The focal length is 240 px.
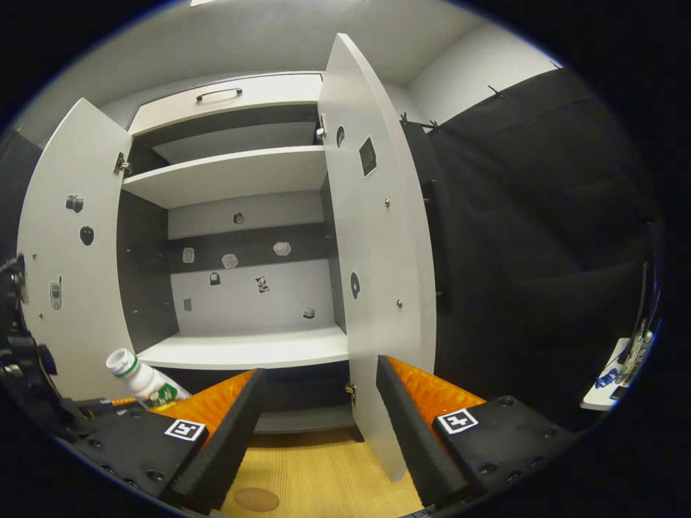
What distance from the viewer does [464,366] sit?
1.04 meters

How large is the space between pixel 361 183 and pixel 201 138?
56.5 centimetres

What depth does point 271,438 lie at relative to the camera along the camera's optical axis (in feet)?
1.68

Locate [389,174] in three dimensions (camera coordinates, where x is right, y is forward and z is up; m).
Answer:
(0.046, 0.218, 0.094)

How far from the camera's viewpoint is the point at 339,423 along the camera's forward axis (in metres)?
0.49

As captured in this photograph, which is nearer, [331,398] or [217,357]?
[217,357]

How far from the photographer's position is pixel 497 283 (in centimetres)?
94.7

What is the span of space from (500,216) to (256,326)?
1166mm

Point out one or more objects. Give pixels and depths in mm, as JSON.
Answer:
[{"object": "cabinet", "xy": [242, 289], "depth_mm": 751}]

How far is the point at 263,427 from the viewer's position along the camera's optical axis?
470mm

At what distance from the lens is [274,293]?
30.66 inches

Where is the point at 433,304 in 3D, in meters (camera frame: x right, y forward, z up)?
(0.077, 0.189, -0.044)

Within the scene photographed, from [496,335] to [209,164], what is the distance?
52.62 inches

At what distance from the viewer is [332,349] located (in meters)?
0.51

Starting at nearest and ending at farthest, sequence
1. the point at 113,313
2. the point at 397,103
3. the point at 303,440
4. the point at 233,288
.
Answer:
1. the point at 113,313
2. the point at 303,440
3. the point at 233,288
4. the point at 397,103

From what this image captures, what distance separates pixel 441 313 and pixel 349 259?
920 mm

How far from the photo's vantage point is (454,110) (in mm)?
1555

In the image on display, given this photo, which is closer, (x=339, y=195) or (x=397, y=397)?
(x=397, y=397)
